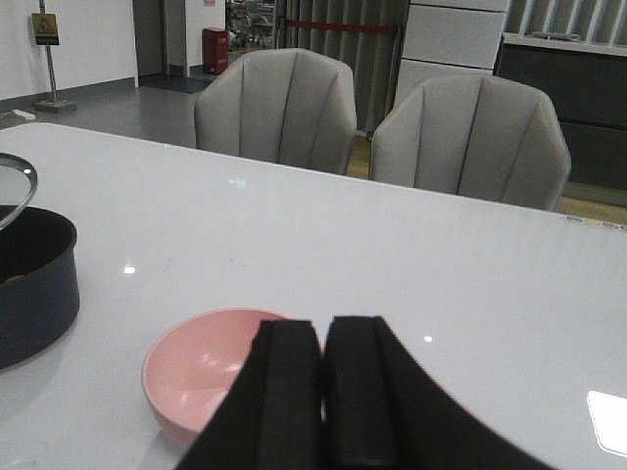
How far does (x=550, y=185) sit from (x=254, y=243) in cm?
78.7

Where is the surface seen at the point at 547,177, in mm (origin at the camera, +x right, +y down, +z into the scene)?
(548, -107, 1126)

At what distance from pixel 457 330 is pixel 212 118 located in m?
1.05

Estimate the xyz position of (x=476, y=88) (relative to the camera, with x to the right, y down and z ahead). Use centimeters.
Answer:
(43.1, -35.0, 125.8)

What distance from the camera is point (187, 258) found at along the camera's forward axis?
604 mm

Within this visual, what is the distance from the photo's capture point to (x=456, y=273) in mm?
628

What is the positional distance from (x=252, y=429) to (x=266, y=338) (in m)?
0.03

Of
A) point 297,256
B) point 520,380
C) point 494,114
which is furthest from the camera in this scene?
point 494,114

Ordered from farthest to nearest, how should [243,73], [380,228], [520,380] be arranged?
[243,73] → [380,228] → [520,380]

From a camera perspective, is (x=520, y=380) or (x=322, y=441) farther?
(x=520, y=380)

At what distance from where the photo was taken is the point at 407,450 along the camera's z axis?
0.07m

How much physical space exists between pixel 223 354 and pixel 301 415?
0.33 m

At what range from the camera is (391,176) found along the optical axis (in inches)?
49.51

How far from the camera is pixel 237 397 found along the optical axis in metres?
0.08

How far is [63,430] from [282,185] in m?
0.56

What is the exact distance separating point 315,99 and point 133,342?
1.03m

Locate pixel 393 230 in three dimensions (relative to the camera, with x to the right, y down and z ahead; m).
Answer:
(0.125, 0.010, 0.729)

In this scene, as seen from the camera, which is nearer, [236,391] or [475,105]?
[236,391]

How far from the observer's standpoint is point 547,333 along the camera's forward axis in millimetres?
528

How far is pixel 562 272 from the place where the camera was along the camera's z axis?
0.66 meters

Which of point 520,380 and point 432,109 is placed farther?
point 432,109

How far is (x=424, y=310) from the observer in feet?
1.79

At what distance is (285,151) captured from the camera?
56.85 inches
